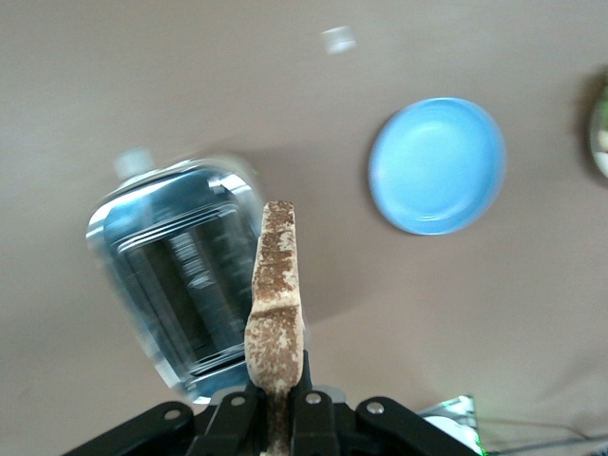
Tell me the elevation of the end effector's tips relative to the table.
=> 15.1 in.
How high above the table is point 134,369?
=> 0.0 in.
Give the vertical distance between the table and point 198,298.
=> 7.0 in.
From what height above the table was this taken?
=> 20.7 in.
